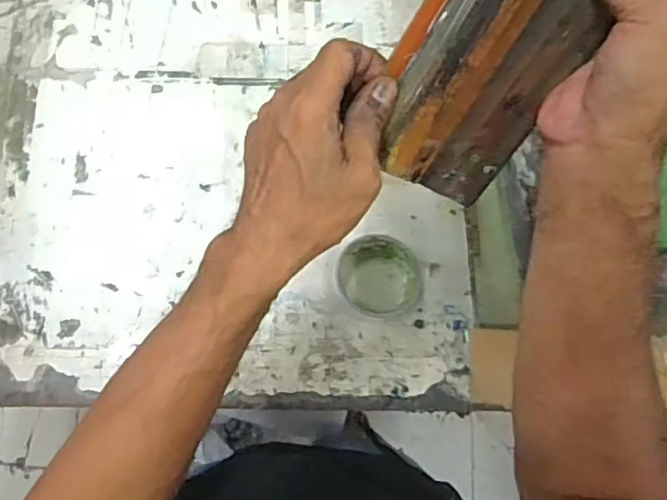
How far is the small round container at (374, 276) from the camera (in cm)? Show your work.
Edge pixels: (336, 275), (422, 275)
Real size ≈ 9.1 cm
Size in pixels = 422 − 336 = 86 px
Focal length ≈ 600 px
Distance from the camera = focal length × real size ÷ size in pixels = 600 × 9.1 ÷ 86 = 63.5 cm
